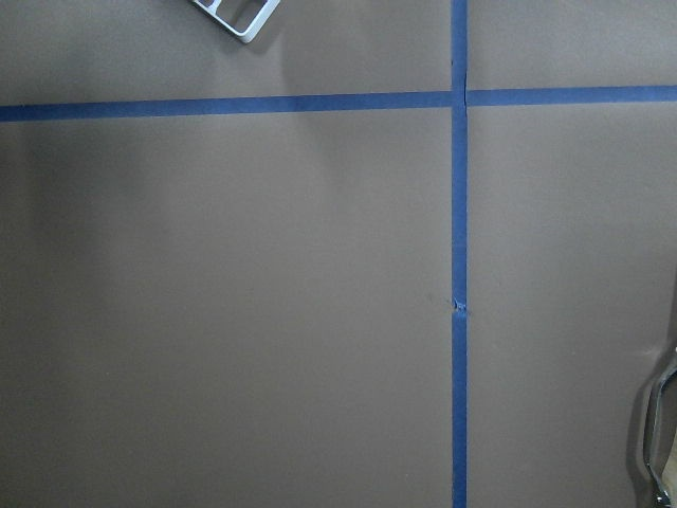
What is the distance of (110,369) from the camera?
33.4cm

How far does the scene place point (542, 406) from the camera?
32.9cm

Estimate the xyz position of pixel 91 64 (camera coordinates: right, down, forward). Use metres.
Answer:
(-0.159, -0.124, 0.314)

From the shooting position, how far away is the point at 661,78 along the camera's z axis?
12.07 inches

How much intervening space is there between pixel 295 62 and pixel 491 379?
242 mm

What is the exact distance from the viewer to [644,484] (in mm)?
332

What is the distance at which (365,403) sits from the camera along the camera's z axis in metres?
0.332

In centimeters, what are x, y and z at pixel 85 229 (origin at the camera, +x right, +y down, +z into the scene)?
(-16.8, -1.8, 32.5)

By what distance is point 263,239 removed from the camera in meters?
0.323

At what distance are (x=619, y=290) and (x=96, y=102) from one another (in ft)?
1.181

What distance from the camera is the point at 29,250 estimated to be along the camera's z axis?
1.073 ft

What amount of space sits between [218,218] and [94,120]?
0.101 meters

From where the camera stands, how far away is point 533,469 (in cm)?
33.3

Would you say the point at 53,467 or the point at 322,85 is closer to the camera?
the point at 322,85

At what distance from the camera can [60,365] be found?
334 mm

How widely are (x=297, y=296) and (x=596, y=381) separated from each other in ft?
0.675

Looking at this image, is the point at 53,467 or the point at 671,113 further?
the point at 53,467

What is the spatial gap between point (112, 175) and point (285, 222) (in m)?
0.117

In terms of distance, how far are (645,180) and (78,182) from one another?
0.366 meters

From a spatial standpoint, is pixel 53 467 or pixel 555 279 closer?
pixel 555 279

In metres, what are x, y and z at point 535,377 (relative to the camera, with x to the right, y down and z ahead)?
(0.131, 0.080, 0.327)
